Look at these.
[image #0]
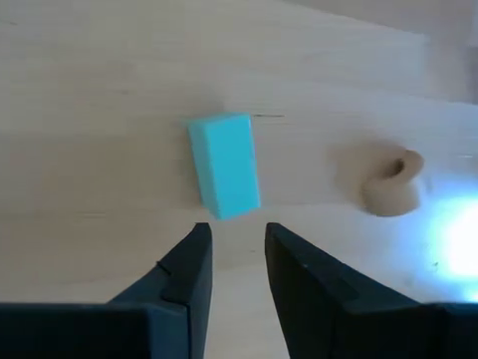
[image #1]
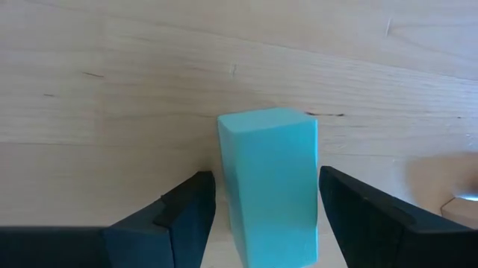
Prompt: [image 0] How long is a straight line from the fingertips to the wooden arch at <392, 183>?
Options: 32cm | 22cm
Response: 22cm

